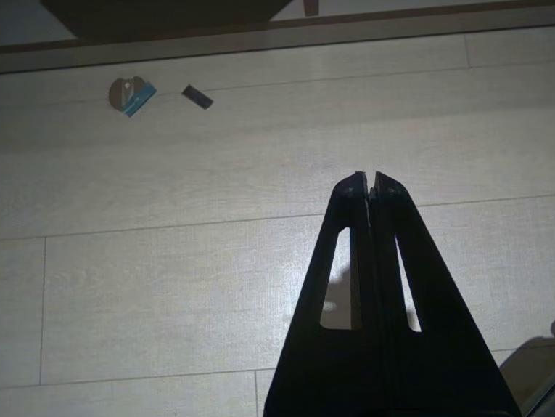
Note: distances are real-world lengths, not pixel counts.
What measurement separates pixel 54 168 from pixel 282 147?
0.332 m

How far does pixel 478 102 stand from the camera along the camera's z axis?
25.56 inches

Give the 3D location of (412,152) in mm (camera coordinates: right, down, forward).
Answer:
(191, -79, 649)

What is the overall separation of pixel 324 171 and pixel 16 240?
0.445 metres

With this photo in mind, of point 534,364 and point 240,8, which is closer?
point 534,364

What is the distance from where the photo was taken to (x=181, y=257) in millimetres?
664

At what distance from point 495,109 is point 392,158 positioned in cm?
16.6

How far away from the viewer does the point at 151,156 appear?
2.294 feet

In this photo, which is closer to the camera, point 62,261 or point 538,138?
point 538,138

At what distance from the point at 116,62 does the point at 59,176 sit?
0.187m

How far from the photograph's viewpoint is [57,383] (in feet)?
2.147

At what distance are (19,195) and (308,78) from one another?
0.449 metres

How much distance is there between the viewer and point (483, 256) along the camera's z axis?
0.609 m

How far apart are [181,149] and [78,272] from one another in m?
0.221

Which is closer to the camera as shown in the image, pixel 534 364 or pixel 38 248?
pixel 534 364

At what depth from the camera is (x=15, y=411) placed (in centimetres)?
65.5

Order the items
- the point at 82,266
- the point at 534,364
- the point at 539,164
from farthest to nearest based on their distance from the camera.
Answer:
1. the point at 82,266
2. the point at 539,164
3. the point at 534,364

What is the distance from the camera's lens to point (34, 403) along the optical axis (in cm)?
65.3

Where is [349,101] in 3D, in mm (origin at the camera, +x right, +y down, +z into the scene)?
(105, -155, 676)

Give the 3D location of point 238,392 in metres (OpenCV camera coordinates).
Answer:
(-0.049, 0.238, 0.618)

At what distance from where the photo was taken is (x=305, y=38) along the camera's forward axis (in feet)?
2.218

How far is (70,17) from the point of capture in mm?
674

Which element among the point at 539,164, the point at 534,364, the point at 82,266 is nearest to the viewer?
the point at 534,364
